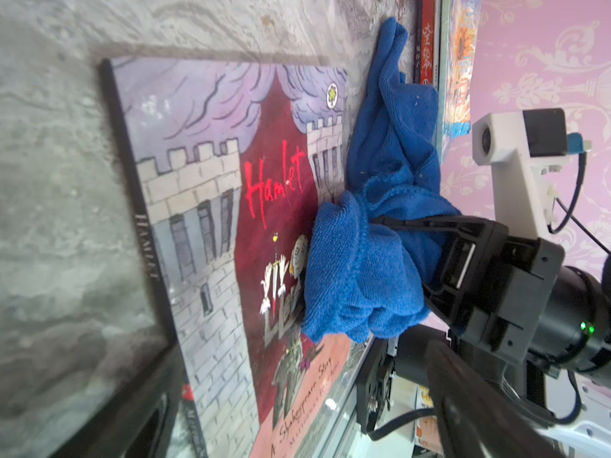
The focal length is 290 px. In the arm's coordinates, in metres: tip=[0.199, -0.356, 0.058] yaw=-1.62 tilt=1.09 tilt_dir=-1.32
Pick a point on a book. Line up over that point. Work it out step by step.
Book: pixel (229, 131)
Where the gripper would land: (213, 319)
Offset right in the picture: about 0.015 m
Offset up in the picture: about 0.068 m
Picture right, in the arm's axes = (cos(yaw), sin(yaw)) = (cos(-1.62), sin(-1.62)) = (-0.049, -0.999)
Picture up, in the arm's axes = (-sin(yaw), cos(yaw)) = (0.999, -0.049)
Move = offset right * picture right + offset up * picture up = 0.015 * (-0.049, -0.999) + 0.068 * (0.999, -0.049) = (0.067, -0.018) m
Target = tip + move = (0.199, -0.356) + (0.067, -0.018) = (0.266, -0.374) m
Length of the move = sqrt(0.067^2 + (-0.018)^2) = 0.069 m
Lined up before the move (within 0.02 m)? 0.069 >= 0.02, so no
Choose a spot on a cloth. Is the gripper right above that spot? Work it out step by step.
Cloth: pixel (368, 265)
Where the gripper would land: (213, 319)
Offset right in the picture: about 0.077 m
Offset up in the picture: about -0.002 m
Picture right, in the arm's axes = (cos(yaw), sin(yaw)) = (cos(-1.62), sin(-1.62)) = (-0.049, -0.999)
Picture up, in the arm's axes = (-sin(yaw), cos(yaw)) = (0.999, -0.049)
Move = offset right * picture right + offset up * picture up = 0.077 * (-0.049, -0.999) + (-0.002) * (0.999, -0.049) = (-0.006, -0.077) m
Target = tip + move = (0.199, -0.356) + (-0.006, -0.077) = (0.193, -0.433) m
Length of the move = sqrt((-0.006)^2 + (-0.077)^2) = 0.077 m
Lined up (within 0.02 m)? 0.077 >= 0.02, so no
